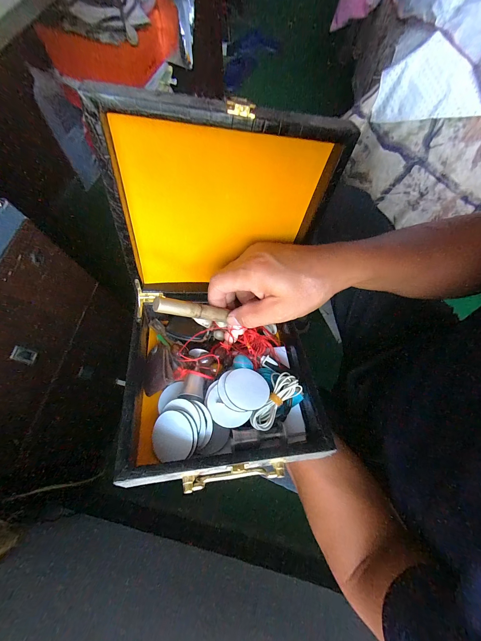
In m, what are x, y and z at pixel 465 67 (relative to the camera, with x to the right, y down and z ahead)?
(0.364, -0.408, 0.401)

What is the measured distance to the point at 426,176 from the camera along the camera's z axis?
0.50m

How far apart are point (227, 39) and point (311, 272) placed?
1436 mm

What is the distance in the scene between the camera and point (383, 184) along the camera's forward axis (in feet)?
1.74

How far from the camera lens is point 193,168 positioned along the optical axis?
8.58 inches

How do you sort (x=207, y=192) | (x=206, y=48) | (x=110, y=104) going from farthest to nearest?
1. (x=206, y=48)
2. (x=207, y=192)
3. (x=110, y=104)

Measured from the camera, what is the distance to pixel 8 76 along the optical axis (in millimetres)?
371

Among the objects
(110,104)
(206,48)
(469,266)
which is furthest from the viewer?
(206,48)

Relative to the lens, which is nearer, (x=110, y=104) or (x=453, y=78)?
(x=110, y=104)

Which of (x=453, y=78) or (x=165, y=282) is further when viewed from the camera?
(x=453, y=78)

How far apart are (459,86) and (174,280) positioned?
0.57 meters

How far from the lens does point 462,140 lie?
0.45 meters

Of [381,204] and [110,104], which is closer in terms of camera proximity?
[110,104]

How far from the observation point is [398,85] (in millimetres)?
444

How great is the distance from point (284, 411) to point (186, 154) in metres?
0.26

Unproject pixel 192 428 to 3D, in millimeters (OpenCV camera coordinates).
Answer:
(-47, 106, 245)

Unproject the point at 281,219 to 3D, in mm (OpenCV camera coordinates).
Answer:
(44, -108, 266)

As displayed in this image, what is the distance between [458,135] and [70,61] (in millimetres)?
1211

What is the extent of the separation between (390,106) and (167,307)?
56.7cm

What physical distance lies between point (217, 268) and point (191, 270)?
0.107ft

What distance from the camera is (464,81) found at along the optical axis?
1.337ft

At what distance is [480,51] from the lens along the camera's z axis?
0.39 meters

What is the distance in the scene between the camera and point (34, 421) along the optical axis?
1.376ft
